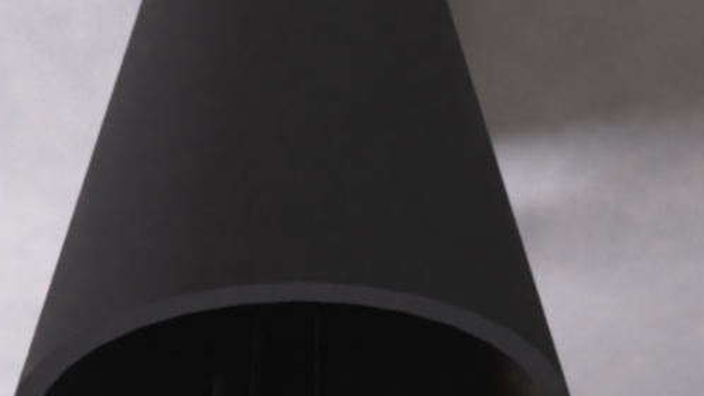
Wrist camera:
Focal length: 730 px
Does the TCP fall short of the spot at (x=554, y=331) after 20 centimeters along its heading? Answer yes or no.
no
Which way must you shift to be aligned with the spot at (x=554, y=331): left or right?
right
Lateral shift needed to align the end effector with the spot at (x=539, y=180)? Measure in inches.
right by 2.6 inches
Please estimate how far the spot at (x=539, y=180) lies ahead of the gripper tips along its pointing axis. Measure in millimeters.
approximately 73 millimeters
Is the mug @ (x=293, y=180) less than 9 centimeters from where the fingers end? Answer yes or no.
yes
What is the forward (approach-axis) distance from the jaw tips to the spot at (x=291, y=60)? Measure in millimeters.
approximately 12 millimeters
